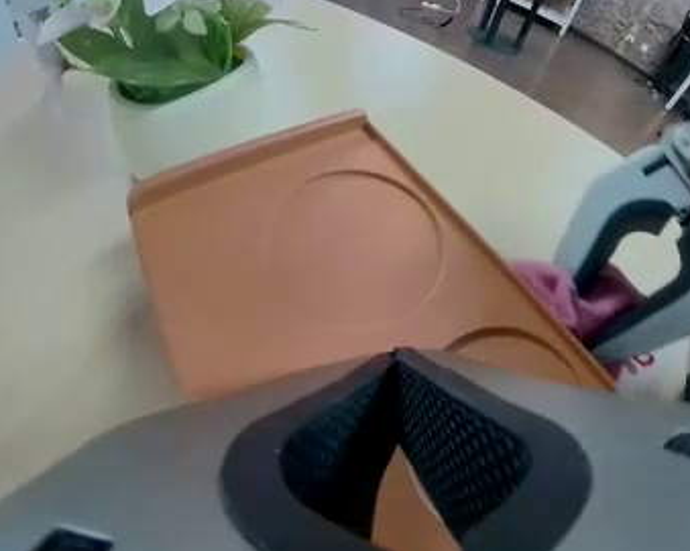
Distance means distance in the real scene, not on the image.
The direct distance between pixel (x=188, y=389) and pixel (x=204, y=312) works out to 35mm.
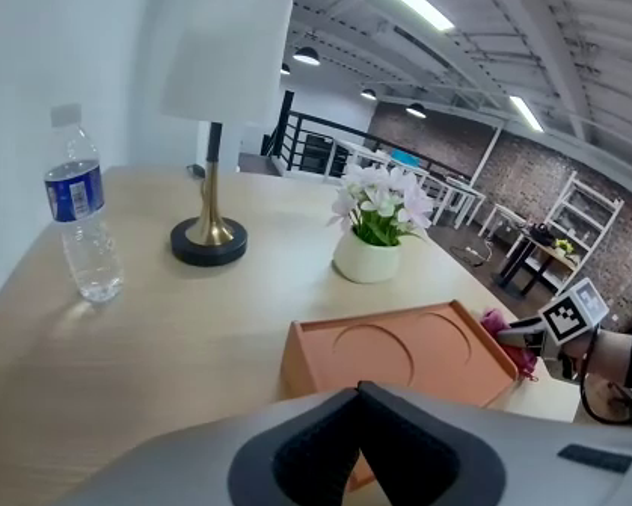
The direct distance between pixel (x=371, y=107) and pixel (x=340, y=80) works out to 1325mm.
